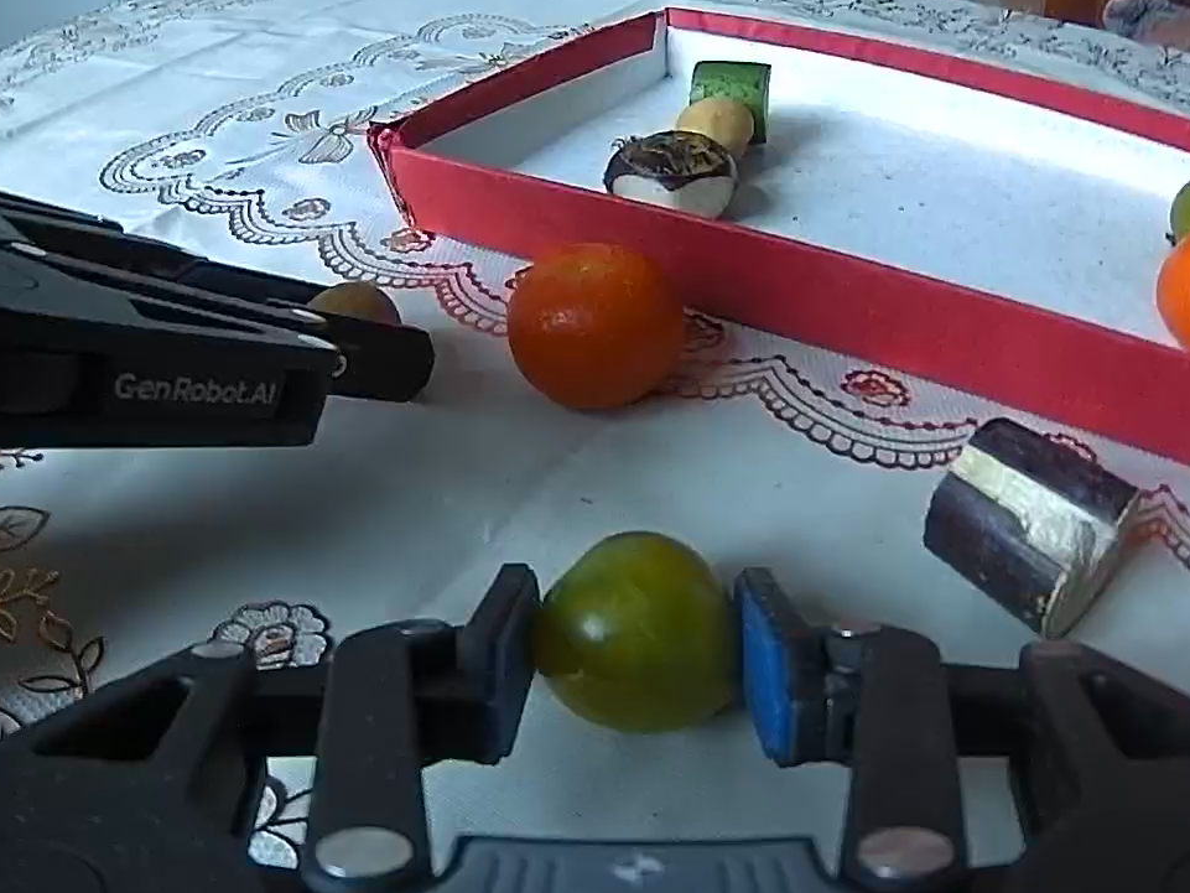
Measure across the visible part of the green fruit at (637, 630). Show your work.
Physical size: about 3.0 cm
Edge pixels: (637, 531), (637, 733)
Apparent size = 733 - 531 = 202 px
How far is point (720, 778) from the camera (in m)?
0.140
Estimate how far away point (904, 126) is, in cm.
37.7
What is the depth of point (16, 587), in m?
0.164
